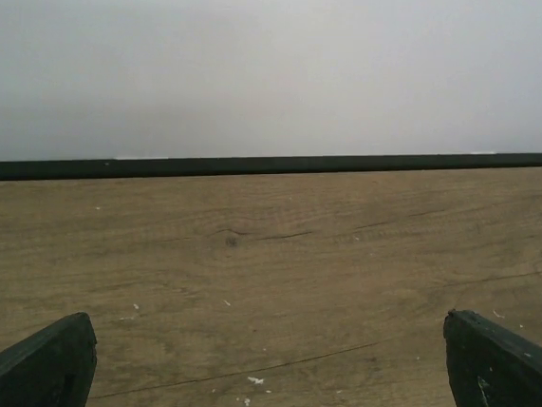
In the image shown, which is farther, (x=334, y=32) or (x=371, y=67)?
(x=371, y=67)

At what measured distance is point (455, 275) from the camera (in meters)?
0.457

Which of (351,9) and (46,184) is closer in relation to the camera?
(351,9)

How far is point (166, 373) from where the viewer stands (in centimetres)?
33.6

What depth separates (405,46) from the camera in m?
0.396

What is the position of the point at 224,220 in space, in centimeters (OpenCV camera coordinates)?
(-5.4, 1.9, 43.4)

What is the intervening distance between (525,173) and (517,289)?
8.58 inches

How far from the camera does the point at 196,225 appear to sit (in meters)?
0.423

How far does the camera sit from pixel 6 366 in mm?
66

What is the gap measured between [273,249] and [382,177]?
19.9 centimetres

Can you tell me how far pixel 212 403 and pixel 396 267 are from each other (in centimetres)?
25.4

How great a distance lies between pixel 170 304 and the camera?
36.9 cm

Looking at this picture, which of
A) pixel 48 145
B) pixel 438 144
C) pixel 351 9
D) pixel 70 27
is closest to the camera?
pixel 70 27

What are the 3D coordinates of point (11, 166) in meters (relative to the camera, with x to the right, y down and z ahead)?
(-0.302, -0.043, 0.424)

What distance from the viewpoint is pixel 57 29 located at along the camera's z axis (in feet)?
1.023

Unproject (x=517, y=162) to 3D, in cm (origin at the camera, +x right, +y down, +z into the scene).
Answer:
(41.0, -6.9, 61.7)

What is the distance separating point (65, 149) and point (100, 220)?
105mm

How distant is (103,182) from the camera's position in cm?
42.9

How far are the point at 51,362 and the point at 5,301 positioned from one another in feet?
1.104

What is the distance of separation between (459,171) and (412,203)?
116mm

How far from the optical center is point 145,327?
0.354 meters

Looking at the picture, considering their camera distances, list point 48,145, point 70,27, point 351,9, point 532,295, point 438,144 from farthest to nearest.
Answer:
point 438,144 → point 532,295 → point 48,145 → point 351,9 → point 70,27

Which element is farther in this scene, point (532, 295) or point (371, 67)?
point (532, 295)
